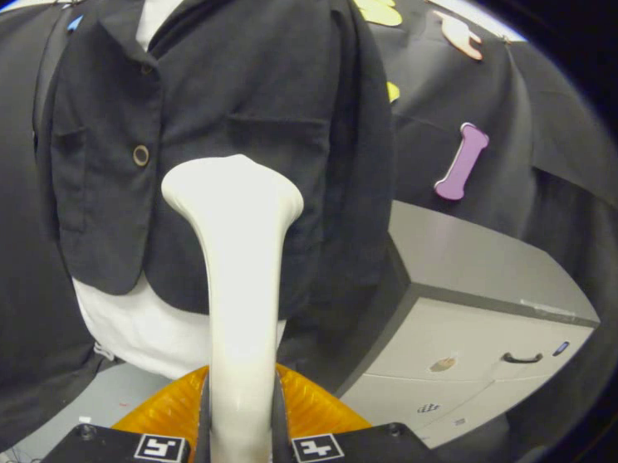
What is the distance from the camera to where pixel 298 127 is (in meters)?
0.23

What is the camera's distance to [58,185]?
21.8 centimetres

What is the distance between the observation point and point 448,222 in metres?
0.42

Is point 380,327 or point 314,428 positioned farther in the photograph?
point 380,327

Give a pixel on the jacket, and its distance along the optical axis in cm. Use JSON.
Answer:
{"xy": [222, 91], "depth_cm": 21.7}

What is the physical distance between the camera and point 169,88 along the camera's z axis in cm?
21.1

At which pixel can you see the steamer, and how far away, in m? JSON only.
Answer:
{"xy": [238, 290], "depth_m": 0.125}

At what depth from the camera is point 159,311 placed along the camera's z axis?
27.4cm

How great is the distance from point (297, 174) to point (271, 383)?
196 millimetres

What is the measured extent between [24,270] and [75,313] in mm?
383

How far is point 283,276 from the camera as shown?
26.1 cm

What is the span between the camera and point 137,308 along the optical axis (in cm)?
27.2

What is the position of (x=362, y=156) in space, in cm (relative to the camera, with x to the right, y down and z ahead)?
(6.1, -9.2, 27.5)

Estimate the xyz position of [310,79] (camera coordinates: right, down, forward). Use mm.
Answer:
(12, -171, 221)

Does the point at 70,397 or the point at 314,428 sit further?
the point at 70,397

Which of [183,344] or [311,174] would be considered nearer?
[311,174]

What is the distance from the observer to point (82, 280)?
9.96 inches

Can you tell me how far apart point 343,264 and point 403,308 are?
0.10 m

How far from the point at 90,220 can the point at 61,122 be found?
0.559ft
